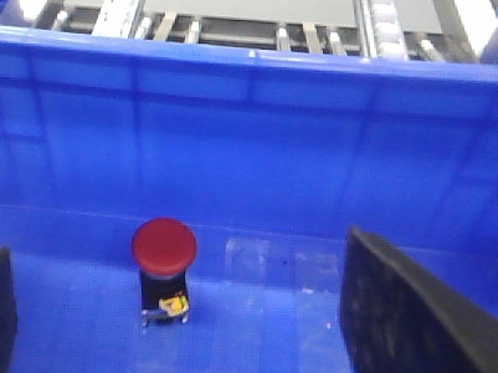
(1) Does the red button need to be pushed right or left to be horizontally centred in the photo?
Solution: Right.
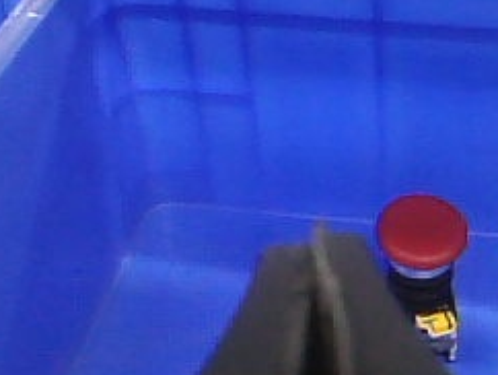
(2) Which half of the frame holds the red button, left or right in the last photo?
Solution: Right.
